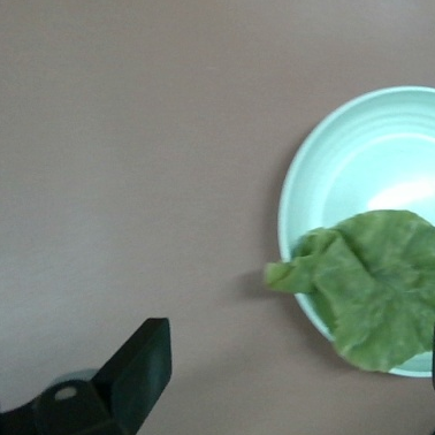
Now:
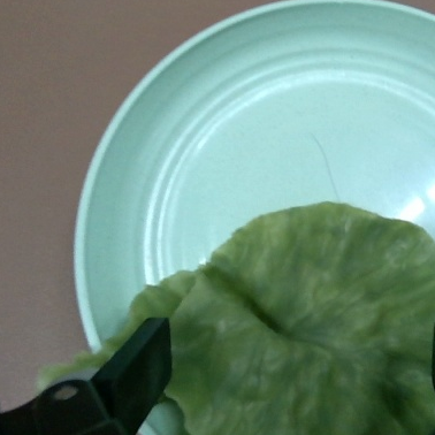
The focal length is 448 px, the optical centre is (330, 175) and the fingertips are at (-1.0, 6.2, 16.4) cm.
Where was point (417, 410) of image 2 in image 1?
[430, 329]
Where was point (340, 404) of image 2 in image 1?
[394, 316]
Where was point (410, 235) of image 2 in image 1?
out of view
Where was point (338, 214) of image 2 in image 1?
[410, 218]
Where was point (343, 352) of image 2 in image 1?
[398, 292]
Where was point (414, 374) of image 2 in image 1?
[430, 312]
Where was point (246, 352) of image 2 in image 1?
[357, 280]
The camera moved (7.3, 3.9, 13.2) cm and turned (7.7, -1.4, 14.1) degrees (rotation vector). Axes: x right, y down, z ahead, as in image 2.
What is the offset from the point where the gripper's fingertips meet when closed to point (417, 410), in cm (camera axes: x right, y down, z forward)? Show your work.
Match in image 1: (430, 329)
Lens distortion: small
With the camera's turn undone = (430, 329) rotated by (-7.7, 1.4, -14.1) degrees = (492, 368)
Parallax in x = 492 - 417 = 75 px
Pixels from centre = 492 - 330 = 162 px
Depth = (focal length * move right - pixels from centre * move ahead) / parallax = (448 * 7.3 - 162 * 13.2) / 75 = (3270.4 - 2138.4) / 75 = 1132 / 75 = 15.1 cm
Right of the camera = (x - centre x) * depth / focal length = (417 - 330) * 15.1 / 448 = 2.9 cm
Down from the camera = (y - centre y) * depth / focal length = (410 - 175) * 15.1 / 448 = 7.9 cm
Offset = (right, down, depth) - fingertips = (2.9, 7.9, 15.1) - (-1.0, 6.2, 16.4) = (3.9, 1.7, -1.3) cm
Between the fingers? maybe
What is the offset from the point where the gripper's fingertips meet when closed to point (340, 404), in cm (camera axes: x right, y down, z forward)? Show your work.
Match in image 1: (394, 316)
Lens distortion: small
With the camera's turn undone = (394, 316) rotated by (-7.7, 1.4, -14.1) degrees = (451, 363)
Parallax in x = 451 - 340 = 111 px
Pixels from centre = 451 - 330 = 121 px
Depth = (focal length * move right - pixels from centre * move ahead) / parallax = (448 * 7.3 - 121 * 13.2) / 111 = (3270.4 - 1597.2) / 111 = 1673.2 / 111 = 15.1 cm
Right of the camera = (x - centre x) * depth / focal length = (340 - 330) * 15.1 / 448 = 0.3 cm
Down from the camera = (y - centre y) * depth / focal length = (404 - 175) * 15.1 / 448 = 7.7 cm
Offset = (right, down, depth) - fingertips = (0.3, 7.7, 15.1) - (-1.0, 6.2, 16.4) = (1.3, 1.5, -1.3) cm
Between the fingers? maybe
